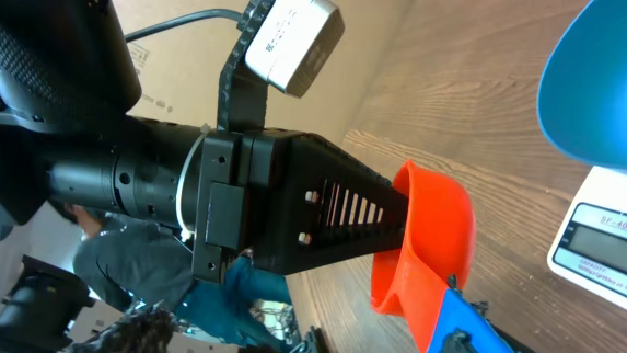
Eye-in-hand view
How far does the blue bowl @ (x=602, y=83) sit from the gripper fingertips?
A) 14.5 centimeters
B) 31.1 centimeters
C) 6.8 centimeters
B

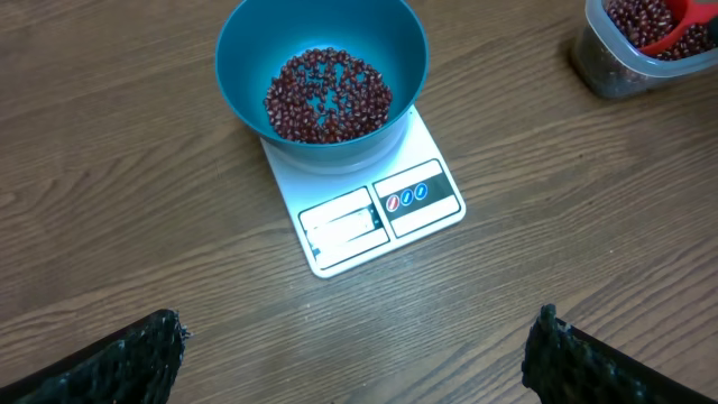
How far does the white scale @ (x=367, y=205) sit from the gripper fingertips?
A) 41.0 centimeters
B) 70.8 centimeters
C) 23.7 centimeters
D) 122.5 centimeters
C

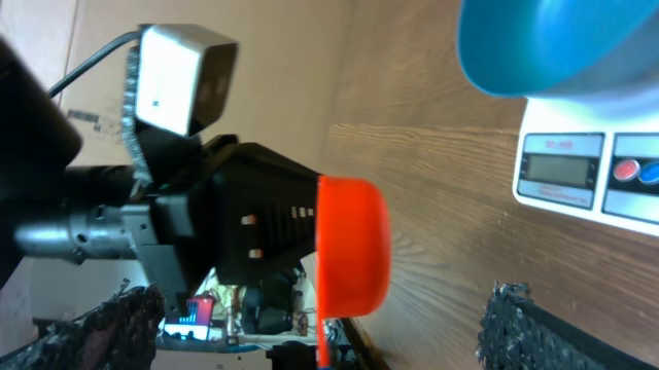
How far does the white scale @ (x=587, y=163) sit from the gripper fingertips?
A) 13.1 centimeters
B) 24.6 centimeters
B

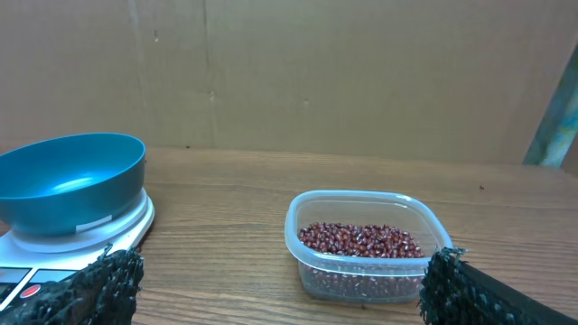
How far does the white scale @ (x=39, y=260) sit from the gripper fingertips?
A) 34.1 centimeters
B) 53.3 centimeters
A

